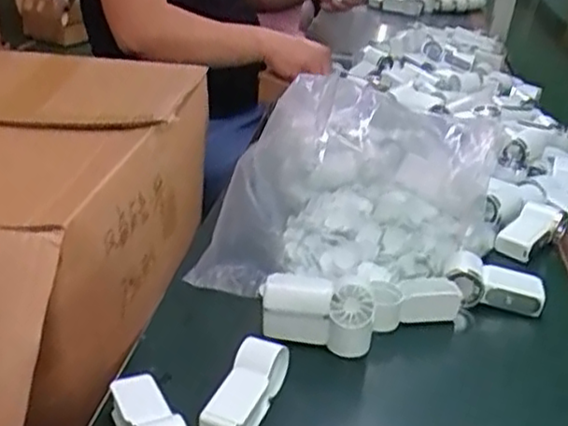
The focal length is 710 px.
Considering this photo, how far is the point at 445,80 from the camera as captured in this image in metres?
1.03

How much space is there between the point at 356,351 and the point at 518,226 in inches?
10.95

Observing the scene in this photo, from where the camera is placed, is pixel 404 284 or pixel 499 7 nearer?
pixel 404 284

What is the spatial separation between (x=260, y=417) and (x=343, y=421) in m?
0.07

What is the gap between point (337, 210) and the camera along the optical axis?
28.46 inches

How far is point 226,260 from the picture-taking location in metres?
0.68

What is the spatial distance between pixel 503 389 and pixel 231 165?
79.0 cm

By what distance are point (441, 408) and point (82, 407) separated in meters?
0.28

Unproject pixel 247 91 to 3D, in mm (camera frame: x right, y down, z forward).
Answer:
(-54, -179, 1036)

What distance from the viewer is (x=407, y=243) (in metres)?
0.70

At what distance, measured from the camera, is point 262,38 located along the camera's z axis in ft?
3.25

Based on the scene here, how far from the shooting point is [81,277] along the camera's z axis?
505mm

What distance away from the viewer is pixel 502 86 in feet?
3.73

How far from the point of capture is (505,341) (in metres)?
0.66

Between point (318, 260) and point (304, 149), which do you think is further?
point (304, 149)

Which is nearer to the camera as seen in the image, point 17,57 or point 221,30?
point 17,57

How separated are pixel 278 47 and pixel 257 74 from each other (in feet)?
0.21

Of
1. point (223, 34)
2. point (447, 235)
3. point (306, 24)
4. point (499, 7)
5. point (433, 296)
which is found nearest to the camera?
point (433, 296)

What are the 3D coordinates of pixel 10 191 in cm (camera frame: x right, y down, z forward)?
(-27.6, -2.1, 70.7)

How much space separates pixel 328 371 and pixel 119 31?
703mm

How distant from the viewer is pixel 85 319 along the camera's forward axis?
0.51 metres

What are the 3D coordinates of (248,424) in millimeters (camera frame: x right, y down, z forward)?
(-25, 149, 498)

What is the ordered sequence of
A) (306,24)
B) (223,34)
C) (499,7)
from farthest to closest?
1. (306,24)
2. (499,7)
3. (223,34)
